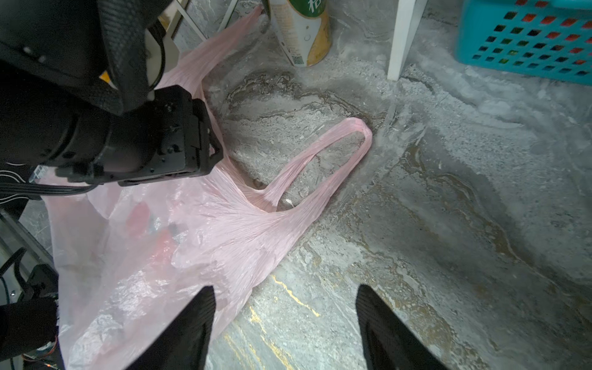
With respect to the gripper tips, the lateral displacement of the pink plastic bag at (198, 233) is 10.8 centimeters left.
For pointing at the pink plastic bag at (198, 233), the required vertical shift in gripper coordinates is down.
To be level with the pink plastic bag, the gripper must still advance 14.5 centimeters.
